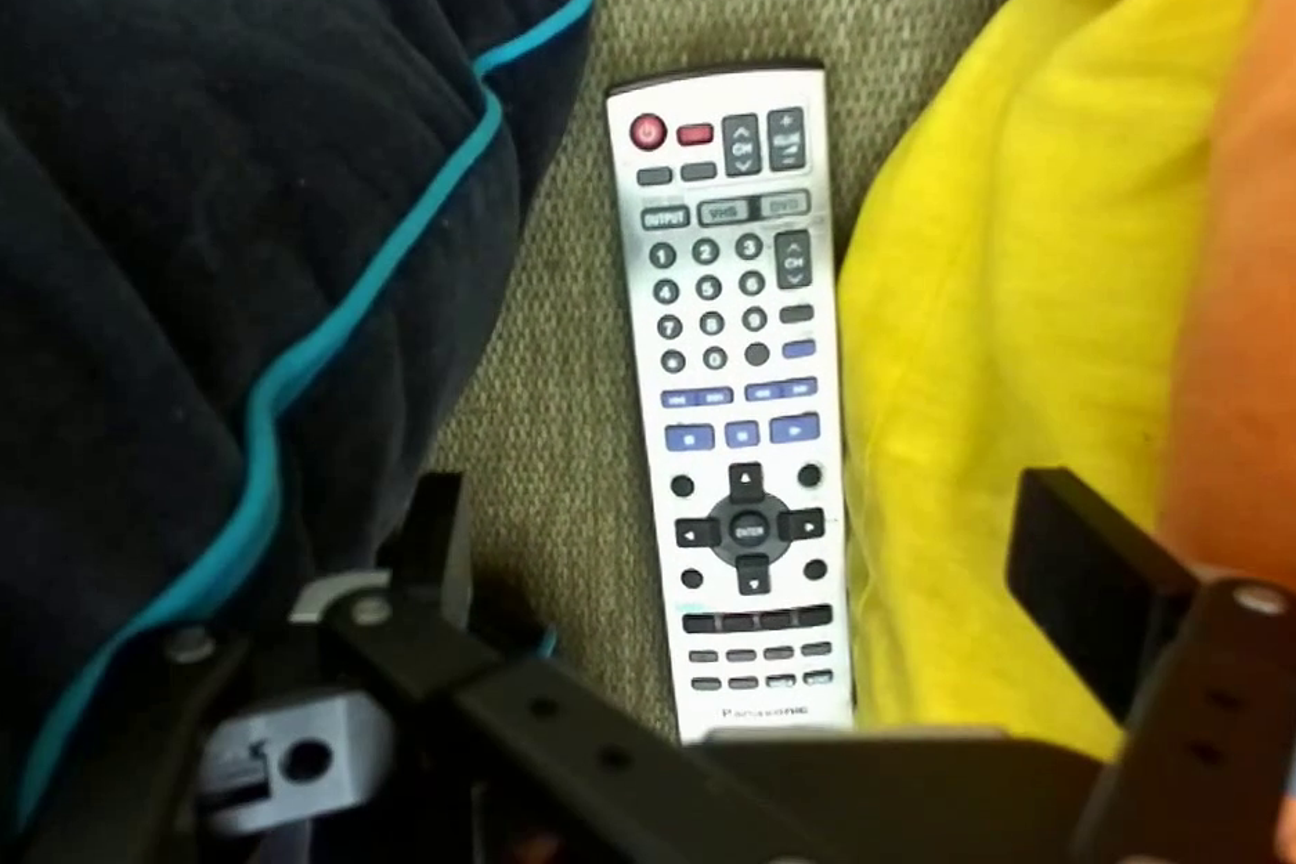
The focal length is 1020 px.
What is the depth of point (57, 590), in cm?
10.2
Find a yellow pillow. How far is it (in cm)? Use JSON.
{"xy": [1018, 267], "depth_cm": 19.7}
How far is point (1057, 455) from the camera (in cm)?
19.7
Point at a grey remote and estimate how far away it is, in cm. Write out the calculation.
Location: (717, 133)
Edge pixels: (640, 411), (839, 394)
Apparent size = √((839 − 640)² + (411 − 394)²) = 200 px
Physical size ≈ 4.9 cm
Depth = focal length × physical size ÷ apparent size = 1020 × 4.9 ÷ 200 = 25.0 cm
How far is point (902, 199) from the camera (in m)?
0.232
